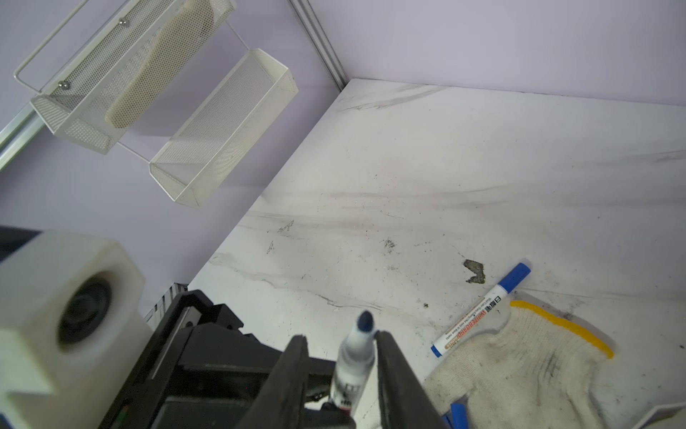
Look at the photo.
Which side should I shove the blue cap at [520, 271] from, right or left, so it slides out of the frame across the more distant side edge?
Right.
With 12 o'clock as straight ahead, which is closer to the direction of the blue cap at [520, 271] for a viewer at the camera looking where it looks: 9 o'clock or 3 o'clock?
3 o'clock.
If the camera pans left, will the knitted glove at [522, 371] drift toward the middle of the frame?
No.
